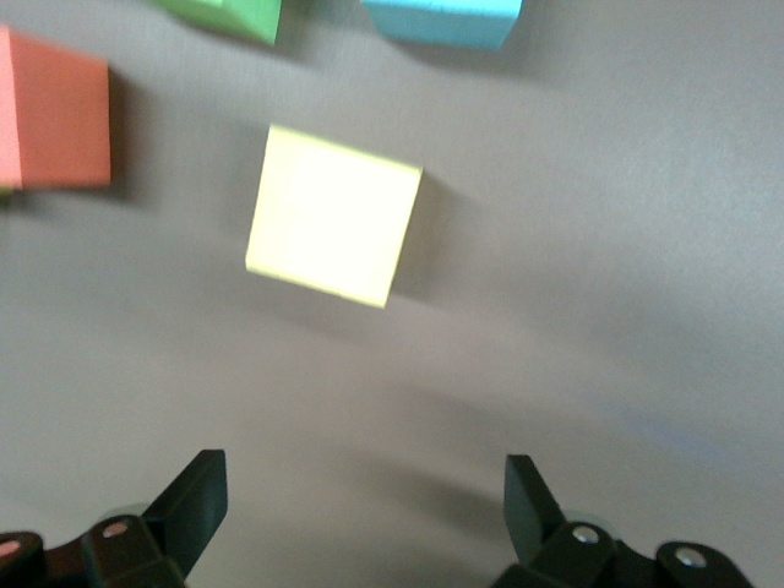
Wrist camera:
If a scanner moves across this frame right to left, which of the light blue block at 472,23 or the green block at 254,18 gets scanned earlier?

the light blue block

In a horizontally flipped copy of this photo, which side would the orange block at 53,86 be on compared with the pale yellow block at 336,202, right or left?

right

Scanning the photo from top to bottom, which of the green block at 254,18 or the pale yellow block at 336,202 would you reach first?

the green block

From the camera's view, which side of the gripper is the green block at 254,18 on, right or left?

left

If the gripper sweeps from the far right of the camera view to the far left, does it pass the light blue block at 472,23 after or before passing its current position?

before

